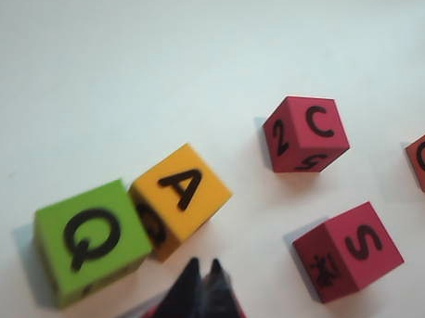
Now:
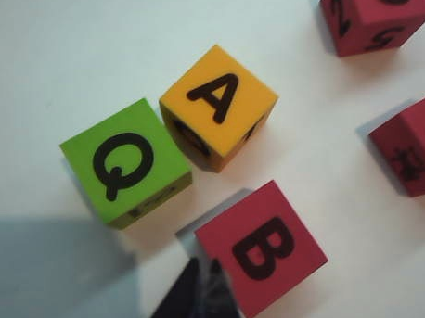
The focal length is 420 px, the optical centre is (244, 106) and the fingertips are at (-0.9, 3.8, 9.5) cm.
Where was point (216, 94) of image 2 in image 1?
[182, 185]
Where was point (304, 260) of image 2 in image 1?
out of view
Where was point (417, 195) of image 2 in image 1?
[328, 301]
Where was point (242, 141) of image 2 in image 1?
[194, 232]
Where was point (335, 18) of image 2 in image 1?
[275, 140]
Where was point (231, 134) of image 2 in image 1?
[190, 222]
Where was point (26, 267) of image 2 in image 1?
out of view
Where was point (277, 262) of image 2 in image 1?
out of view
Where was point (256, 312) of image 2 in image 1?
out of view
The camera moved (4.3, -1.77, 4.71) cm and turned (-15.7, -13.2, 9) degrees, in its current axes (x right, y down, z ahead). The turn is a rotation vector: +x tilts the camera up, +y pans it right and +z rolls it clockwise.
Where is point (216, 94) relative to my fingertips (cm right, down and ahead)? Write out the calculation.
In image 1: (182, 185)
Lens distortion: small
Without the rotation = (182, 185) rotated by (15.7, 13.2, -9) degrees = (284, 70)
Parallax in x = 284 − 216 = 68 px
Pixels from centre = 284 − 244 = 40 px
Depth = (focal length × move right − pixels from centre × move ahead) ÷ parallax = (420 × 4.3 − 40 × 4.71) ÷ 68 = (1806 − 188.4) ÷ 68 = 1617.6 ÷ 68 = 23.8 cm
Right of the camera = (x − centre x) × depth ÷ focal length = (216 − 244) × 23.8 ÷ 420 = -1.6 cm
Down from the camera = (y − centre y) × depth ÷ focal length = (94 − 106) × 23.8 ÷ 420 = -0.7 cm
Offset = (right, down, depth) − fingertips = (-1.6, -0.7, 23.8) − (-0.9, 3.8, 9.5) = (-0.7, -4.5, 14.3) cm
If I closed now, would that point be between the fingertips? no
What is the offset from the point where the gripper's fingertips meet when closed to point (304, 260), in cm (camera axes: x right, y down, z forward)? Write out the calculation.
In image 1: out of view, so can't triangulate
Estimated depth ≈ 21.6 cm
Right of the camera = (x − centre x) × depth ÷ focal length = (304 − 244) × 21.6 ÷ 420 = 3.1 cm
Down from the camera = (y − centre y) × depth ÷ focal length = (260 − 106) × 21.6 ÷ 420 = 7.9 cm
Offset = (right, down, depth) − fingertips = (3.1, 7.9, 21.6) − (-0.9, 3.8, 9.5) = (4.0, 4.1, 12.1) cm
If I closed now, would that point be between the fingertips? no
